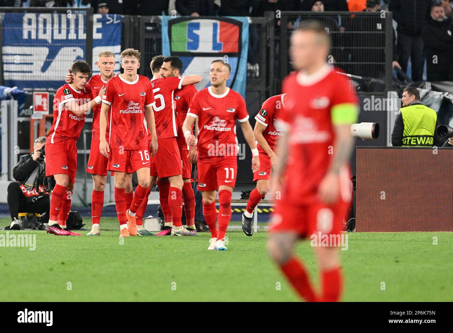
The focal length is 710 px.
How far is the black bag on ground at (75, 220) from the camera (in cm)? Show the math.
Endpoints: (75, 211), (75, 230)
Physical size ≈ 29.7 cm
Size in the image = 230 - 211 = 19 px
Distance from the camera = focal length × physical size / size in the image = 710 × 29.7 / 19 = 1109.8 cm
